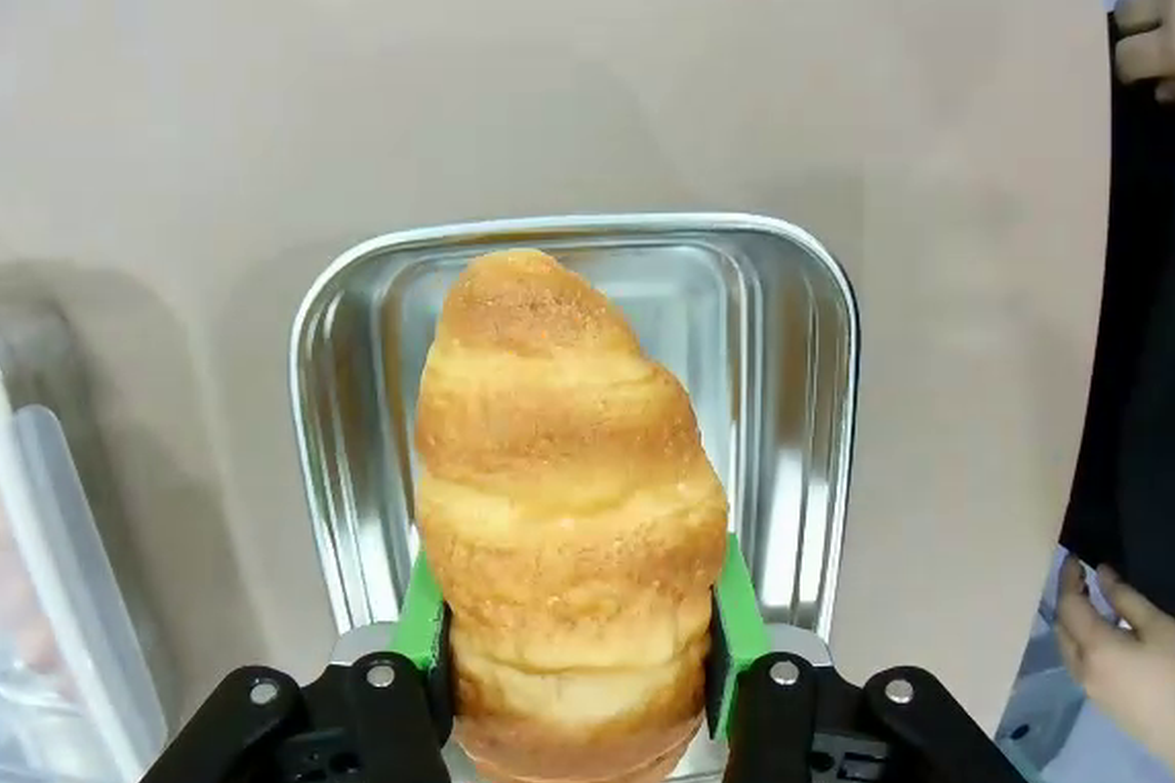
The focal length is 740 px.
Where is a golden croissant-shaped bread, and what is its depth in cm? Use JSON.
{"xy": [564, 480], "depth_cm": 10.9}
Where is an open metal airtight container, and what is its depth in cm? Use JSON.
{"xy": [821, 458], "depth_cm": 18.1}
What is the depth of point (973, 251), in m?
0.217
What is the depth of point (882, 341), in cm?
22.2
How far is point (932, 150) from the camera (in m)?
0.207
